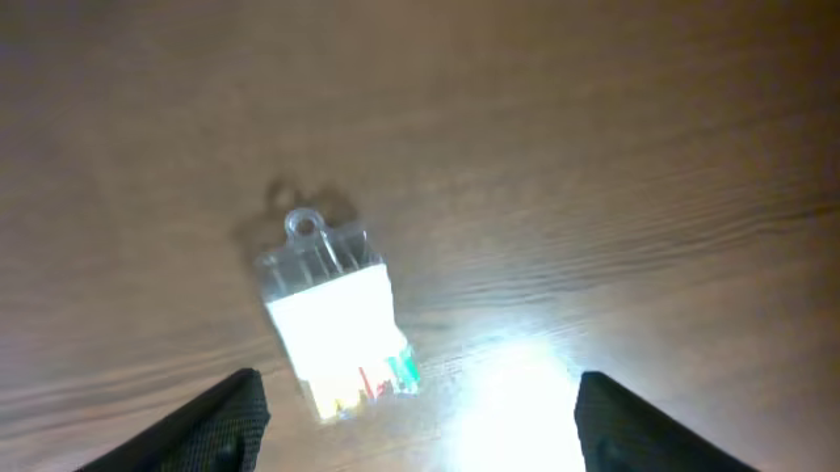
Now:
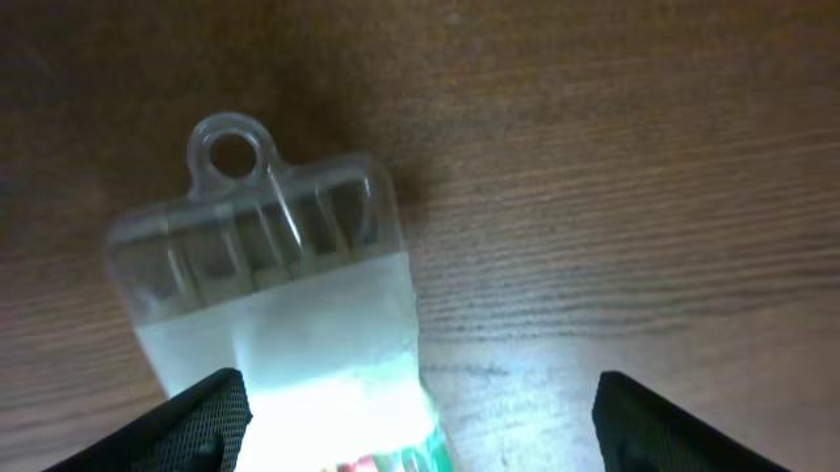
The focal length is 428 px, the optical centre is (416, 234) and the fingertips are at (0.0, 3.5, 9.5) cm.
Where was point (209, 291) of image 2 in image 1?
[293, 287]
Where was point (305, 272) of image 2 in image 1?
[336, 276]
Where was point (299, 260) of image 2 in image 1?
[339, 272]
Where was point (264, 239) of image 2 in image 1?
[318, 262]
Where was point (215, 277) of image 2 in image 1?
[296, 280]
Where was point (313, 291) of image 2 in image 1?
[340, 285]
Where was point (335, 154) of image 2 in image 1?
[349, 222]
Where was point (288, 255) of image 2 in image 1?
[328, 269]
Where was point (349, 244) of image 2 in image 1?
[358, 262]
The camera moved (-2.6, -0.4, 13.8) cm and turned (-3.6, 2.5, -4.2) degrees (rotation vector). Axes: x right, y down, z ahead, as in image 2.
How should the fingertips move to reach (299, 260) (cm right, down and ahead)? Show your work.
In image 1: (339, 272)
Lens distortion: small, but the shift is too small to rely on once the turn is undone
Estimated depth: about 12.4 cm
Right of the camera = (x - centre x) * depth / focal length = (299 - 416) * 12.4 / 428 = -3.4 cm
Down from the camera = (y - centre y) * depth / focal length = (260 - 234) * 12.4 / 428 = 0.8 cm
Offset = (right, down, depth) - fingertips = (-3.4, 0.8, 12.4) - (0.0, 3.5, 9.5) = (-3.4, -2.7, 2.9) cm
If I closed now, would that point be between the fingertips? no
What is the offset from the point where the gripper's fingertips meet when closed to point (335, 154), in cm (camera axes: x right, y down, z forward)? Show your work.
In image 1: (349, 222)
Lens distortion: small
Without the rotation = (349, 222) rotated by (3.6, -2.5, 4.2) degrees = (331, 189)
Parallax in y = 189 - 154 = 35 px
Pixels from centre = 189 - 234 = -45 px
Depth = (focal length * move down - pixels from centre * move ahead) / parallax = (428 * (-0.4) - (-45) * 13.8) / 35 = (-171.2 - (-621)) / 35 = 449.8 / 35 = 12.9 cm
Right of the camera = (x - centre x) * depth / focal length = (335 - 416) * 12.9 / 428 = -2.4 cm
Down from the camera = (y - centre y) * depth / focal length = (154 - 234) * 12.9 / 428 = -2.4 cm
Offset = (right, down, depth) - fingertips = (-2.4, -2.4, 12.9) - (0.0, 3.5, 9.5) = (-2.4, -5.9, 3.4) cm
If I closed now, would that point be between the fingertips? no
